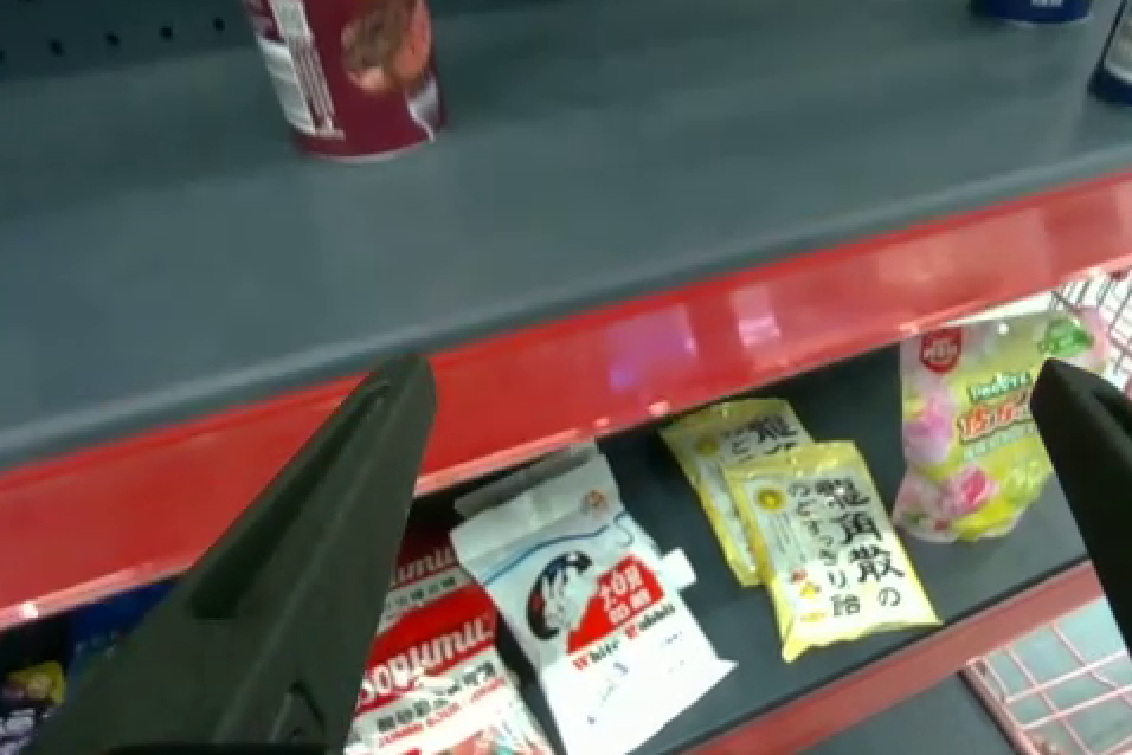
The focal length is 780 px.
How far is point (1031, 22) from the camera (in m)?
0.428
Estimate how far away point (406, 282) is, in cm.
25.5
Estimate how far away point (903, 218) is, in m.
0.284
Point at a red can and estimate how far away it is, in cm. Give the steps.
Position in the image: (342, 27)
Edges: (268, 68), (434, 68)
Apparent size = 434 - 268 = 166 px
Physical size ≈ 6.3 cm
Distance from the camera = focal length · physical size / apparent size = 780 · 6.3 / 166 = 29.6 cm
